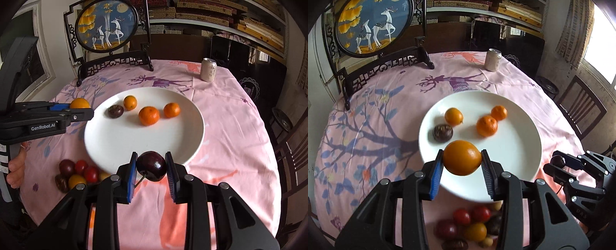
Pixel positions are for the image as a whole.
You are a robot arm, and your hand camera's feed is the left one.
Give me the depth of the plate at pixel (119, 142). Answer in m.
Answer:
0.238 metres
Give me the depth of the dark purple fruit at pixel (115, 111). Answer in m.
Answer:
0.276 metres
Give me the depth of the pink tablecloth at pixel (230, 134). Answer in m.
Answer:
0.232 metres
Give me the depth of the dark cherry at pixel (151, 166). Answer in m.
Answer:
0.100 metres
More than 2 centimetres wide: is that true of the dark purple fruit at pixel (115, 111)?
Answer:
yes
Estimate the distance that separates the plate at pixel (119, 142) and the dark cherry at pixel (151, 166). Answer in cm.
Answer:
15.4 centimetres
